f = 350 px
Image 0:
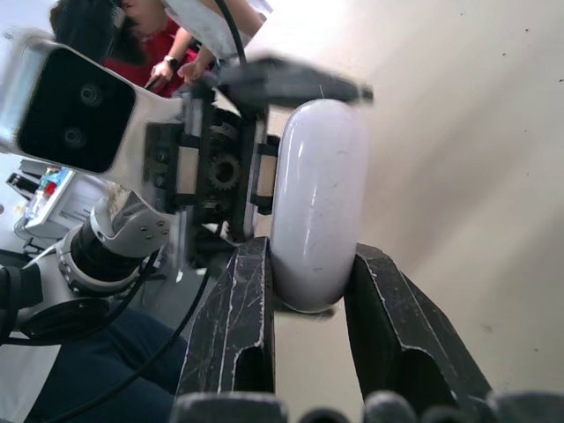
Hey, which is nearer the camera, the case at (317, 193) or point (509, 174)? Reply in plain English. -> Comparing the case at (317, 193) and point (509, 174), the smaller distance from the camera belongs to the case at (317, 193).
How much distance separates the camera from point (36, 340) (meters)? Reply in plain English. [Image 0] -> The camera's distance to point (36, 340) comes out to 0.284 metres.
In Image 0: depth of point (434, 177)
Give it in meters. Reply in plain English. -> The depth of point (434, 177) is 0.193 metres.
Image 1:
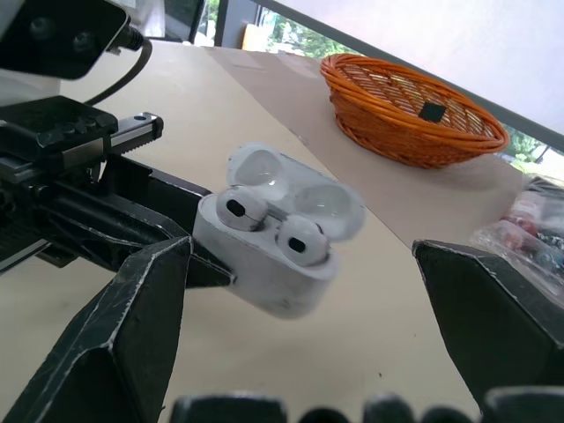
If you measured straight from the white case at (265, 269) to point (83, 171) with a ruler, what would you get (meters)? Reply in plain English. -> As the crow flies, the white case at (265, 269) to point (83, 171) is 0.079 metres.
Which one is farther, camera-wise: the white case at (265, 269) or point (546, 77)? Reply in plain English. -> Measured from the camera, the farther of the white case at (265, 269) and point (546, 77) is point (546, 77).
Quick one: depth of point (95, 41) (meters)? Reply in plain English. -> The camera depth at point (95, 41) is 0.124 metres.
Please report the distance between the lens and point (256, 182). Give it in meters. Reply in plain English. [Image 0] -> The camera is separated from point (256, 182) by 0.152 metres.
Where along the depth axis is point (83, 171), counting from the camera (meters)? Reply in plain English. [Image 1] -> The camera's distance to point (83, 171) comes out to 0.128 metres.
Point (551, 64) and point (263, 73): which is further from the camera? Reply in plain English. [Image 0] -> Ranking point (551, 64) and point (263, 73) by depth, the farther comes out as point (551, 64).
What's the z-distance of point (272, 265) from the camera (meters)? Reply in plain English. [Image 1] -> Point (272, 265) has a depth from the camera of 0.111 metres.
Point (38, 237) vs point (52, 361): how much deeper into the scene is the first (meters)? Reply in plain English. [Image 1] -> Compared with point (52, 361), point (38, 237) is farther from the lens by 0.065 metres.
